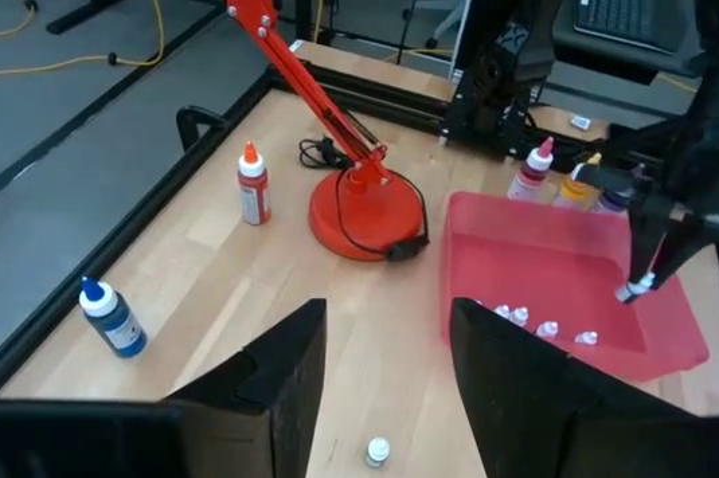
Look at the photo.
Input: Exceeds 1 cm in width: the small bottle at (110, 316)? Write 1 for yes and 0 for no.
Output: 1
